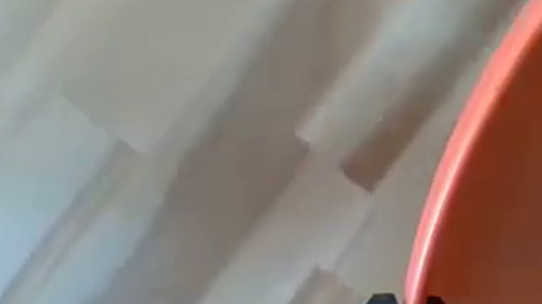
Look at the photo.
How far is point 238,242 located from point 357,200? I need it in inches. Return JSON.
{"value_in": 2.2}
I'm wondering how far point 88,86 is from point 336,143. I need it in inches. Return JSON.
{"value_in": 4.2}
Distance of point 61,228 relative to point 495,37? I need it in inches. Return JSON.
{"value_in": 8.2}
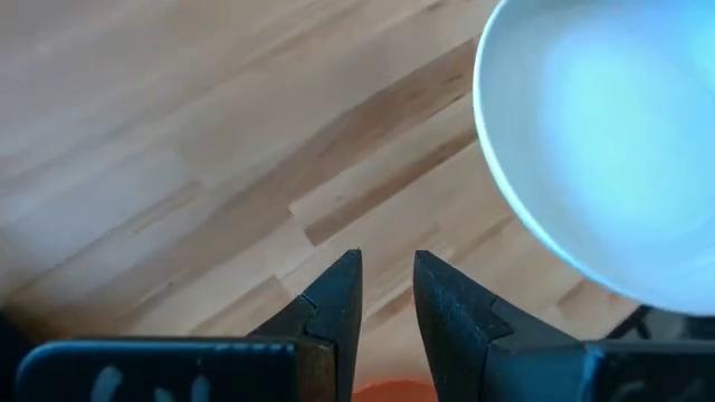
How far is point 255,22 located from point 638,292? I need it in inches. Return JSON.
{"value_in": 11.7}
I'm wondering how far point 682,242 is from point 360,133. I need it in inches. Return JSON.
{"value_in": 9.0}
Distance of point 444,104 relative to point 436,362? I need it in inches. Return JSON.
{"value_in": 11.6}
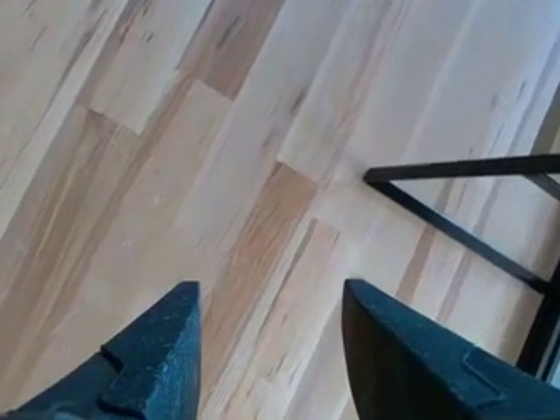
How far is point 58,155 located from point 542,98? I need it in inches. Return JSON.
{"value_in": 15.3}
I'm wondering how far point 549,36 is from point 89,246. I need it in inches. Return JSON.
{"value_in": 15.9}
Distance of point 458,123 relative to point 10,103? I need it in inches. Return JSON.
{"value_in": 12.7}
